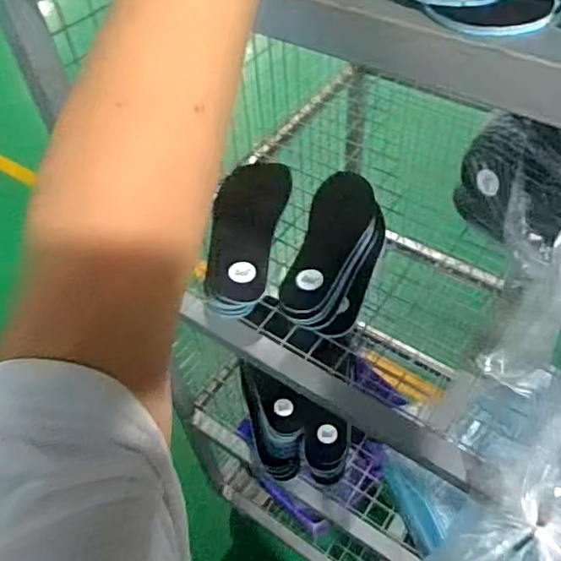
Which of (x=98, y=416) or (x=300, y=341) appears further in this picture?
(x=300, y=341)

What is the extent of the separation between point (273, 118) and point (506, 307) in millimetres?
408

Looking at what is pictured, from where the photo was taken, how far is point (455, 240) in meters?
0.67

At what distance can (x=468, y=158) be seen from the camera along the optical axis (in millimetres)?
584

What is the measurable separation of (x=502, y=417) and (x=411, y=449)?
0.281 feet

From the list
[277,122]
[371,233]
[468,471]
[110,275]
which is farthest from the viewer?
[277,122]

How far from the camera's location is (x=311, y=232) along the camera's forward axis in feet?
2.05

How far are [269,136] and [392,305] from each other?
1.042 ft

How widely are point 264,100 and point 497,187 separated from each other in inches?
13.23

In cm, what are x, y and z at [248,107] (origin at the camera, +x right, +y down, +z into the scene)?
(-4.1, -22.2, 72.5)

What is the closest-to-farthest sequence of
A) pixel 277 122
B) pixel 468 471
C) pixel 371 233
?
1. pixel 468 471
2. pixel 371 233
3. pixel 277 122

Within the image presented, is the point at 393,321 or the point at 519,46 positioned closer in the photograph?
the point at 519,46

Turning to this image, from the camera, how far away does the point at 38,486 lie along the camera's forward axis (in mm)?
176

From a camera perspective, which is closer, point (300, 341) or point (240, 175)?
point (300, 341)

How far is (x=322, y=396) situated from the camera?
0.55 metres

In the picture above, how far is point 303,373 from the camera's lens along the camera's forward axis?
1.832ft

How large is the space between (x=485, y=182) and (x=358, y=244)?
0.14 meters

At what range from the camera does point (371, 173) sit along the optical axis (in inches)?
29.19

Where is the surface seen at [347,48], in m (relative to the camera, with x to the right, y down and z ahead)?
(0.031, -0.108, 0.263)

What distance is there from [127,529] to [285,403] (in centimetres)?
66.7

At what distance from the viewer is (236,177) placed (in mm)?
685

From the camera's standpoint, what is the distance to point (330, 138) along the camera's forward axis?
76.9 centimetres

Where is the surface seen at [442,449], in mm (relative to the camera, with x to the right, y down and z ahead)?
(145, 152, 505)
